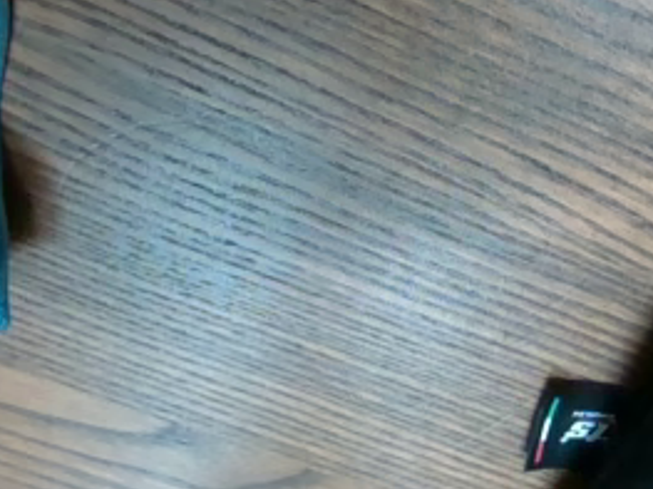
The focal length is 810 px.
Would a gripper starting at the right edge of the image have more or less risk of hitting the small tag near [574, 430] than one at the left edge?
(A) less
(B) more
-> B
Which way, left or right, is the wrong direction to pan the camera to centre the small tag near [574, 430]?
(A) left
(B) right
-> A
